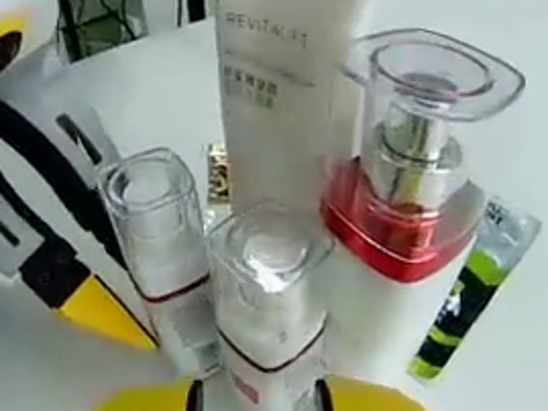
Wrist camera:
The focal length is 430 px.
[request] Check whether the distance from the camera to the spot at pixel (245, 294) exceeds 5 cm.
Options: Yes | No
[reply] Yes
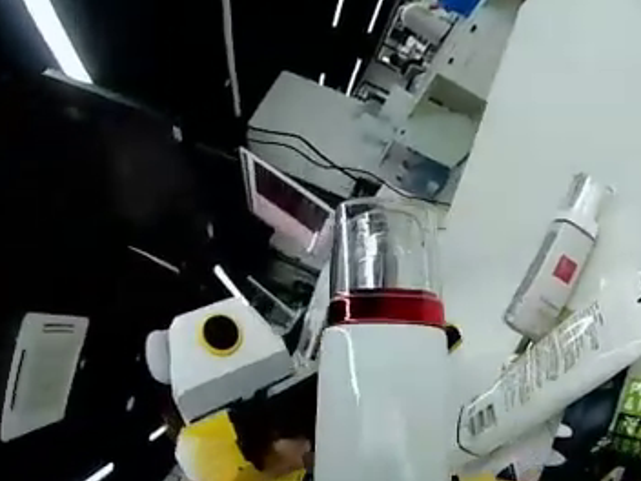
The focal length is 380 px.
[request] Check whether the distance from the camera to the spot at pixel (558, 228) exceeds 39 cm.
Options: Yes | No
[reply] No
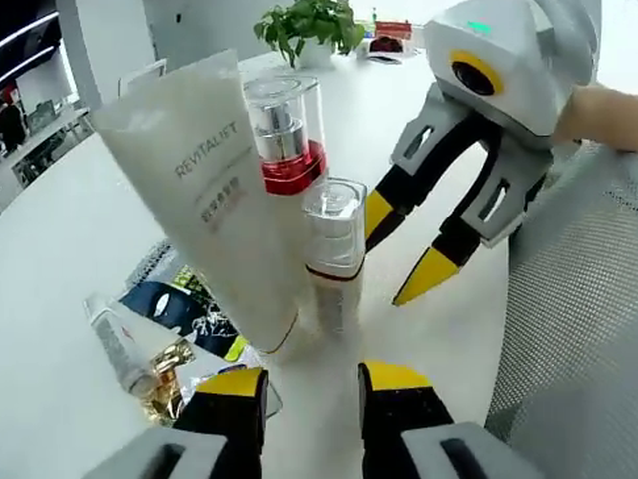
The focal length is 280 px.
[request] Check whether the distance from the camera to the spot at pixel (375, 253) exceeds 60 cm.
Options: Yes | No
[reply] No
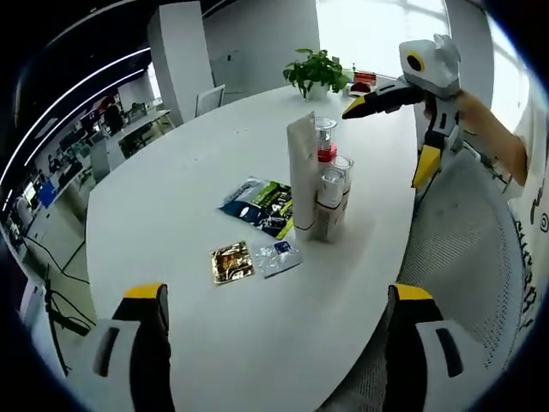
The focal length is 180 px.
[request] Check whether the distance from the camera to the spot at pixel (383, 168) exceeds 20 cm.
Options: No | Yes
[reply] Yes
